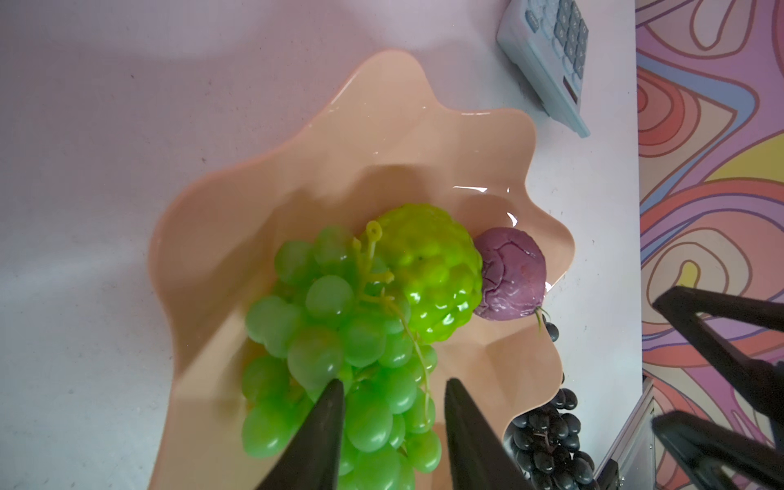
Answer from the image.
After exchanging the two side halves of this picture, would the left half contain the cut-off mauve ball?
yes

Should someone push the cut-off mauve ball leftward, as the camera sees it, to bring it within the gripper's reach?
yes

